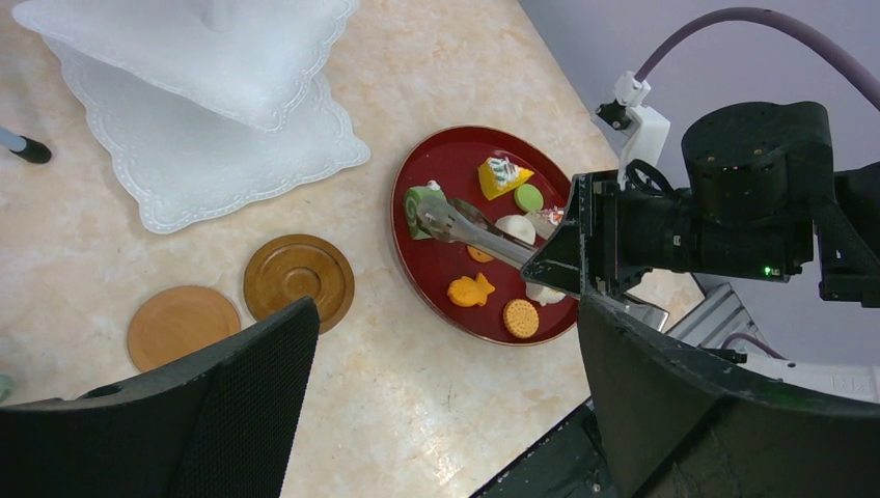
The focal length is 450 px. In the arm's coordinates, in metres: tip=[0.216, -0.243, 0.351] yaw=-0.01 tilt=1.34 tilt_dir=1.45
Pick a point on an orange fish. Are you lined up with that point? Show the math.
Orange fish: at (468, 291)
Going straight down, the gripper lands at: (303, 410)
Error right in the picture ≈ 0.166 m
Error up in the picture ≈ 0.138 m
Picture right, in the arm's axes = (cos(yaw), sin(yaw)) = (cos(-0.01), sin(-0.01)) = (1.000, -0.010)
Picture up, in the arm's axes = (-sin(yaw), cos(yaw)) = (0.010, 1.000)
Move = error right × picture right + error up × picture up = 0.166 × (1.000, -0.010) + 0.138 × (0.010, 1.000) = (0.167, 0.136) m
Goal = tip + move = (0.216, -0.243) + (0.167, 0.136) = (0.383, -0.107) m
Length of the move = √(0.167² + 0.136²) = 0.215 m
Lined up (within 0.02 m)? 0.215 ≥ 0.02, so no
